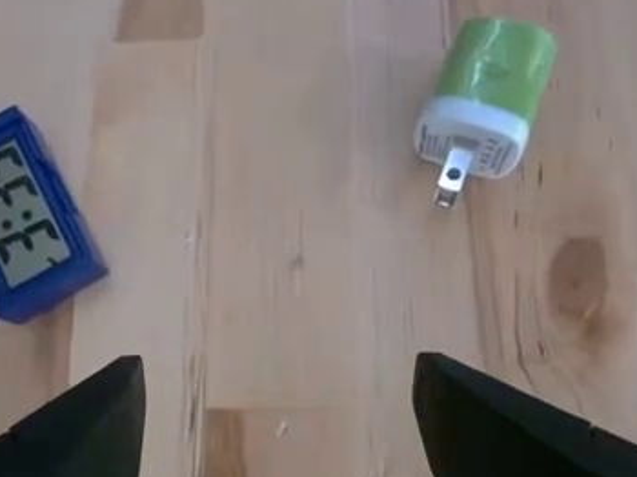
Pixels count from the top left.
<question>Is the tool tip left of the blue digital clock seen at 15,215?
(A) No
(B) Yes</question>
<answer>A</answer>
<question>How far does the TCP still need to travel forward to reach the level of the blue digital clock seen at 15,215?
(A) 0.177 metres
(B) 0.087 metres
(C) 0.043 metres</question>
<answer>B</answer>
